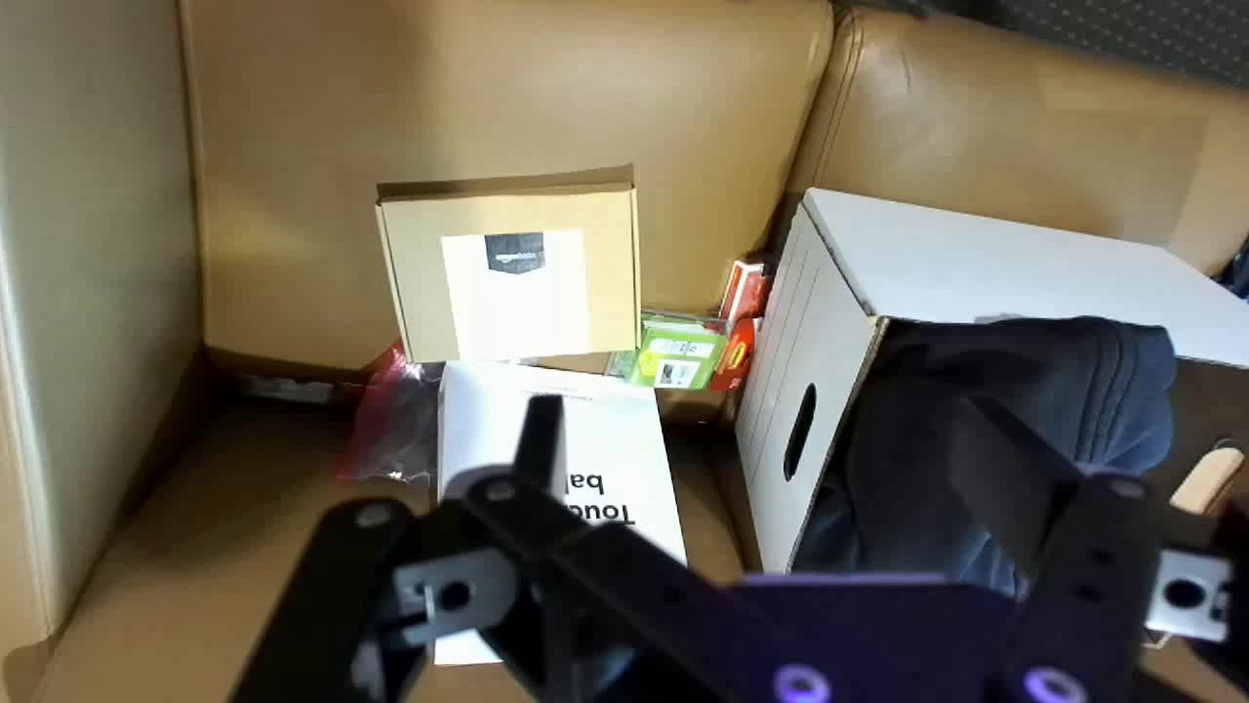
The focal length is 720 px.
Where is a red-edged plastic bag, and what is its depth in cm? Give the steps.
Position in the image: (392, 447)
Edge pixels: (358, 406), (436, 431)
Span in the image = √((436 − 358)² + (431 − 406)²) = 82 px
Real span ≈ 8.9 cm
Distance from the camera = focal length × real span ÷ span in the image = 720 × 8.9 ÷ 82 = 78.1 cm
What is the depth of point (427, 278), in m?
0.67
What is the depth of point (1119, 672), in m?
0.07
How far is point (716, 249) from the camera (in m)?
0.75
